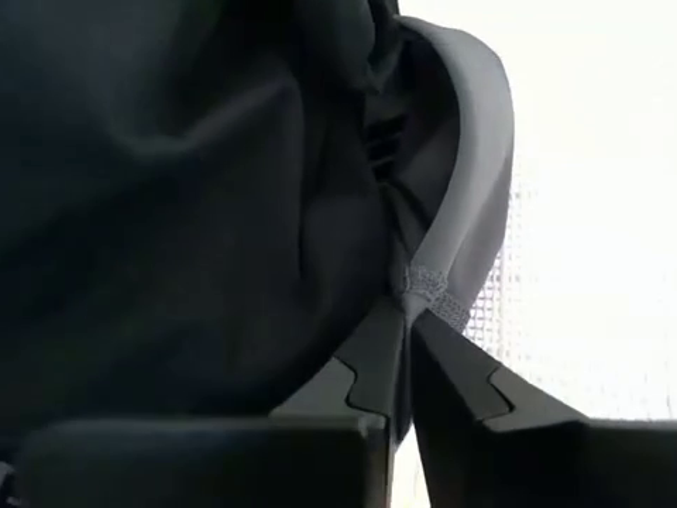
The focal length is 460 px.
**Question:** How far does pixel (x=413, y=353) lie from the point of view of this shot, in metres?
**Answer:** 0.092 metres

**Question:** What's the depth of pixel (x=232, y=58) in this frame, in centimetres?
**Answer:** 14.5 centimetres

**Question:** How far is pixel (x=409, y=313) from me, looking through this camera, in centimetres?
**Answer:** 10.0 centimetres

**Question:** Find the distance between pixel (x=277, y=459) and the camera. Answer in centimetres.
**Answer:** 3.6 centimetres

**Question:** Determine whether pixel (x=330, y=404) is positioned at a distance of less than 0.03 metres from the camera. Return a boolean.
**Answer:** False

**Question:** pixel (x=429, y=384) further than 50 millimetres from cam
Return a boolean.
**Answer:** True

